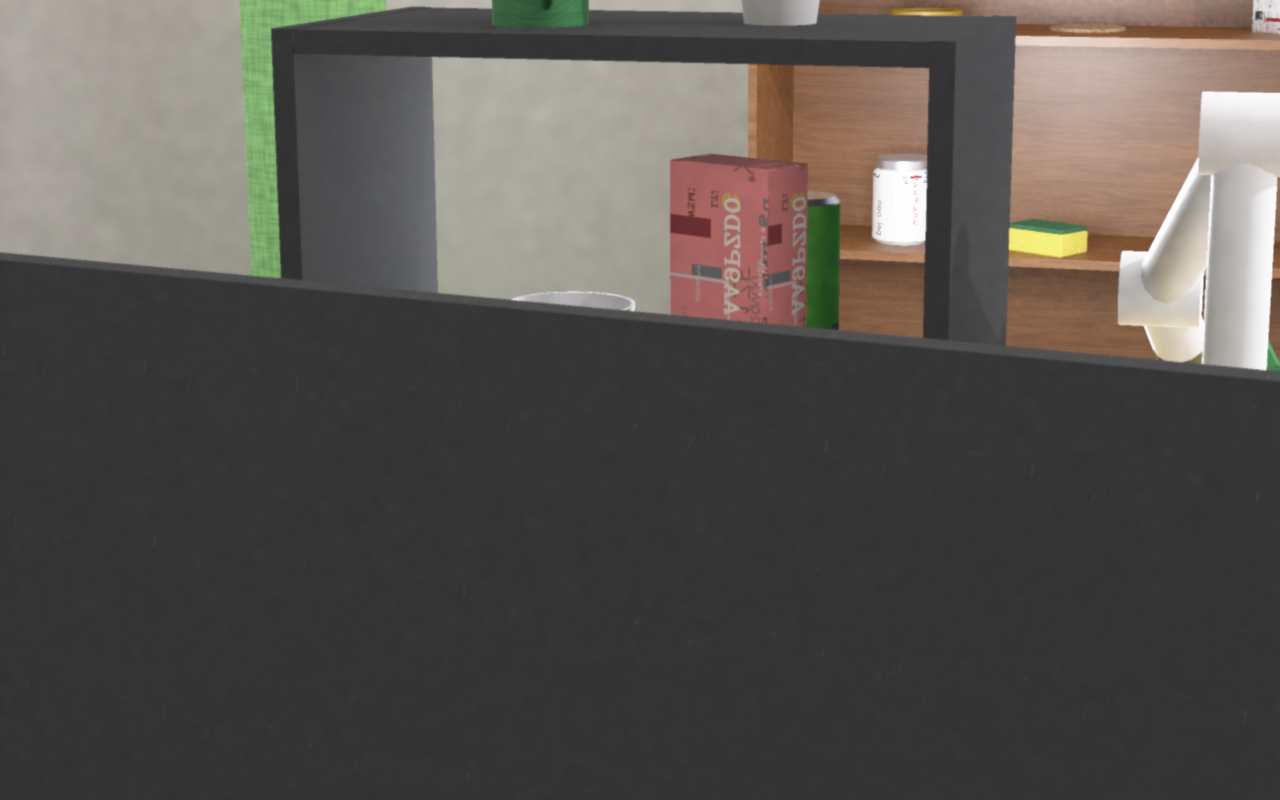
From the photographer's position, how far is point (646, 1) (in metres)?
4.600

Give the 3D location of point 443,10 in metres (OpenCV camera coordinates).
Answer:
(-0.159, -0.315, 1.888)

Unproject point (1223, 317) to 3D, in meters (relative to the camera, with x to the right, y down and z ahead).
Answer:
(0.398, -0.056, 1.592)

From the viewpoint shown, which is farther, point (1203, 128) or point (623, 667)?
point (1203, 128)

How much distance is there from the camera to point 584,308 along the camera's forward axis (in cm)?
115.7

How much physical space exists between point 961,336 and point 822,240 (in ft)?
0.587

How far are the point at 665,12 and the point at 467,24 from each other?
0.194m

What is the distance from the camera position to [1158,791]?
1053mm

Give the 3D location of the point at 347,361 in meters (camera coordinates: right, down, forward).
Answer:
(-0.152, -0.020, 1.211)

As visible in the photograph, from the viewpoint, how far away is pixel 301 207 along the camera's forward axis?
172.0 cm

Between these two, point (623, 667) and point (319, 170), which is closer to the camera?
point (623, 667)

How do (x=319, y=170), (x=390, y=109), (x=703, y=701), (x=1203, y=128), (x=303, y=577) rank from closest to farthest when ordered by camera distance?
(x=703, y=701) → (x=303, y=577) → (x=1203, y=128) → (x=319, y=170) → (x=390, y=109)

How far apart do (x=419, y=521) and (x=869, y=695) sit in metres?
0.257

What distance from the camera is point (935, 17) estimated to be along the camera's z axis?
1779 millimetres

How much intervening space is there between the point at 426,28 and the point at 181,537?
1.774 feet

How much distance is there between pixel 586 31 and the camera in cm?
165.5

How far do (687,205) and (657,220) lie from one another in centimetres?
302.5

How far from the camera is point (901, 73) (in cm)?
319.7

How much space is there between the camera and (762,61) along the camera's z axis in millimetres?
1588

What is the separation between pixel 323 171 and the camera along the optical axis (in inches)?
68.98

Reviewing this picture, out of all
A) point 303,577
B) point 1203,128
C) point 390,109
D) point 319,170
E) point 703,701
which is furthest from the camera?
point 390,109

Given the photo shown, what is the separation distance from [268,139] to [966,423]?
9.918ft
